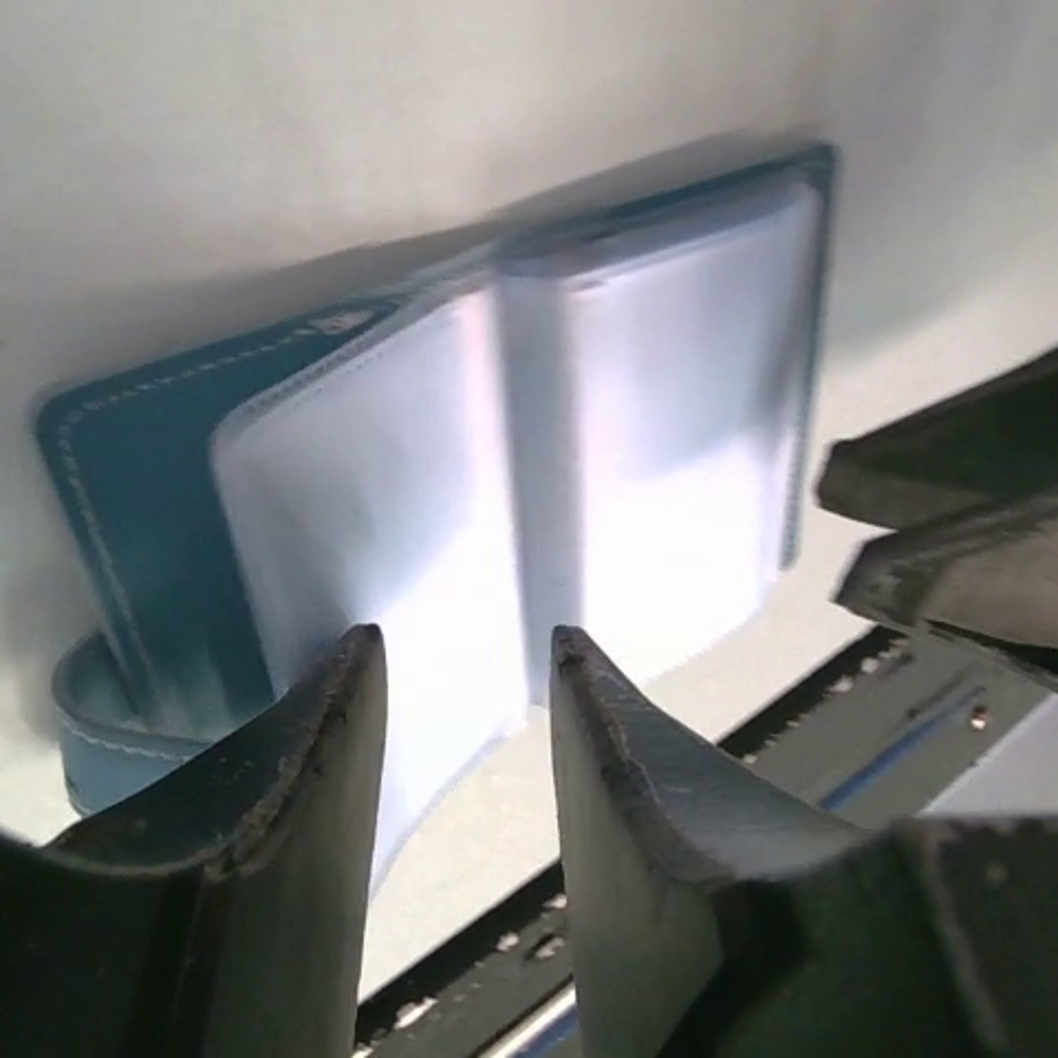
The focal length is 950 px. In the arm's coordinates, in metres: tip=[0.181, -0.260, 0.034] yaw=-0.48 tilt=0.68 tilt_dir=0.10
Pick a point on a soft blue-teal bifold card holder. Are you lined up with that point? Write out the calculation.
Soft blue-teal bifold card holder: pixel (479, 461)
Where the gripper would land if lowered straight down: (401, 589)
Offset right in the picture ≈ 0.019 m
Offset up in the picture ≈ 0.018 m
Picture right, in the arm's axes = (cos(yaw), sin(yaw)) = (cos(-0.48), sin(-0.48)) = (0.887, -0.462)
Picture up, in the arm's axes = (-sin(yaw), cos(yaw)) = (0.462, 0.887)
Move = offset right * picture right + offset up * picture up = 0.019 * (0.887, -0.462) + 0.018 * (0.462, 0.887) = (0.025, 0.007) m
New position = tip + move = (0.181, -0.260) + (0.025, 0.007) = (0.206, -0.253) m
Distance to move = sqrt(0.025^2 + 0.007^2) = 0.026 m
Lined up (within 0.02 m)? 0.026 >= 0.02, so no
